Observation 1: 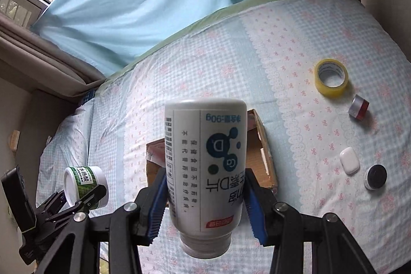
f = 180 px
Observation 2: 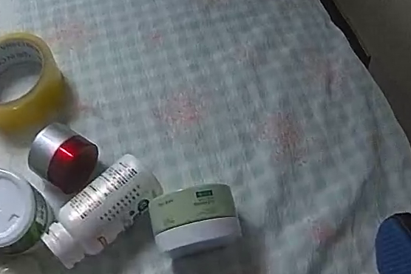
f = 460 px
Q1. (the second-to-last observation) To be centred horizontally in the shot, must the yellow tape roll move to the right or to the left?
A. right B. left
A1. B

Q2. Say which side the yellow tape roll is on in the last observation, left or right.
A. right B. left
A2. B

